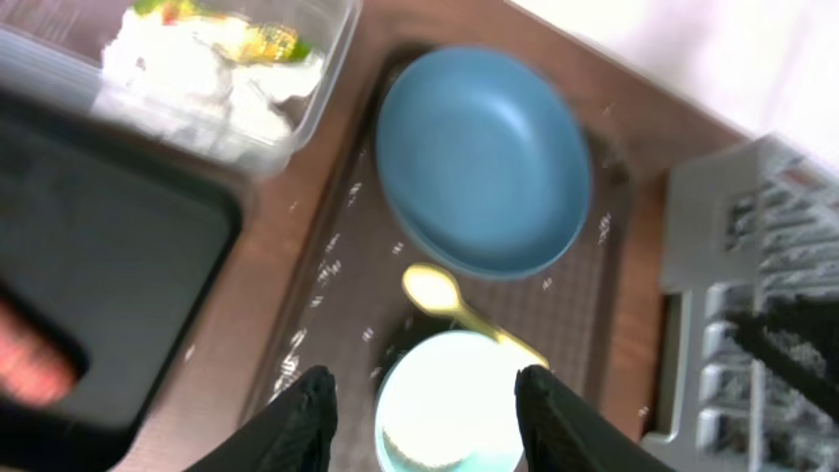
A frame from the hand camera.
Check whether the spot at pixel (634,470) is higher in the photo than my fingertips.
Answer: No.
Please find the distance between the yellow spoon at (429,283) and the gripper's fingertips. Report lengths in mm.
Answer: About 263 mm.
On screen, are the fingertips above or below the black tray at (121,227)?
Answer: In the image, the fingertips are below the black tray at (121,227).
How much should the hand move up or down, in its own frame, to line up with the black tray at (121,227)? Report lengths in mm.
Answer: The up/down move of the end effector in its own frame that lines it up with the black tray at (121,227) is 49 mm down.
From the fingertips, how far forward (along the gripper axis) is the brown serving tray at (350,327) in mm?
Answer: 197 mm more.
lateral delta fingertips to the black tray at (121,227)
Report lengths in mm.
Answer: Maybe 205 mm to the left.
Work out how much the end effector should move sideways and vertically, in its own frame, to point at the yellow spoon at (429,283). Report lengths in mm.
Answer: Aligning the claw with the yellow spoon at (429,283) in the tool frame takes 6 mm to the right and 121 mm down.
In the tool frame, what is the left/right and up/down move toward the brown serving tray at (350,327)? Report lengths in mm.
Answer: Move 56 mm to the left and 138 mm down.
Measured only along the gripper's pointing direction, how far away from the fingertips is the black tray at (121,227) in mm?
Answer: The black tray at (121,227) is 190 mm ahead.
